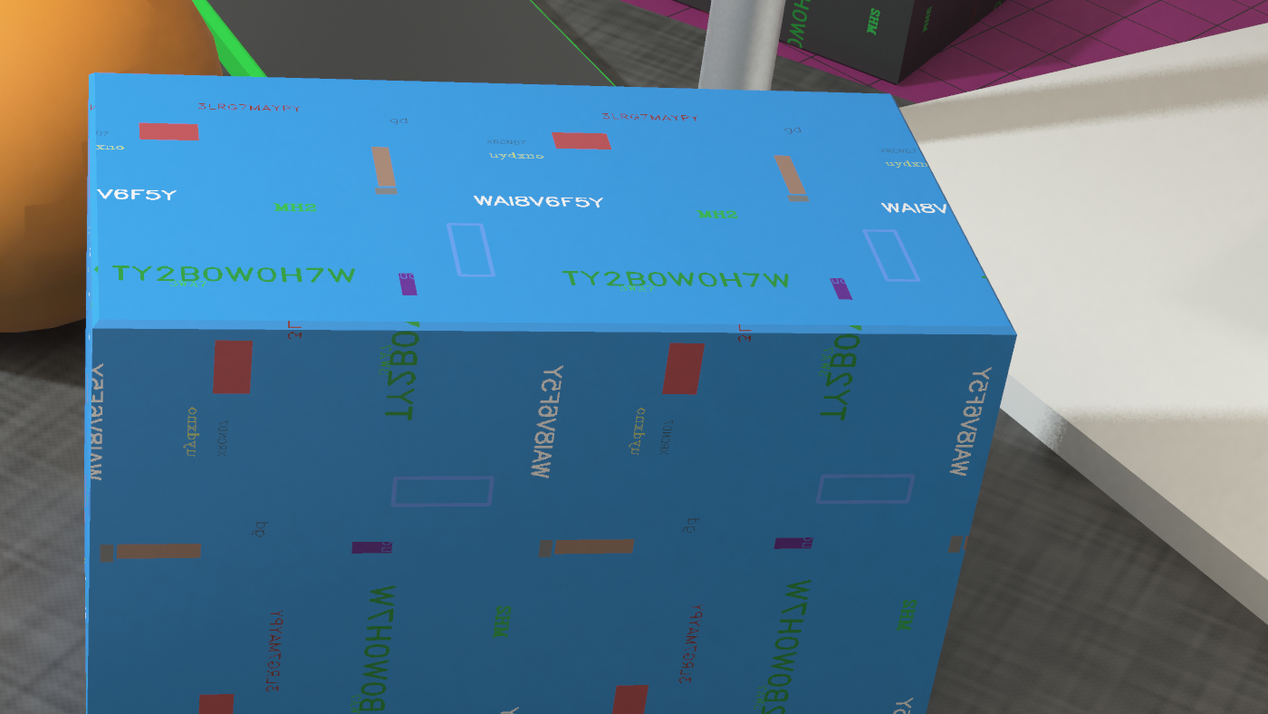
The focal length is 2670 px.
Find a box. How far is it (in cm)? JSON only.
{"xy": [523, 400], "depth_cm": 34.4}
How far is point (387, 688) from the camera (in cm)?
36.7
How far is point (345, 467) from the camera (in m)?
0.34
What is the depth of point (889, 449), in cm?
35.9
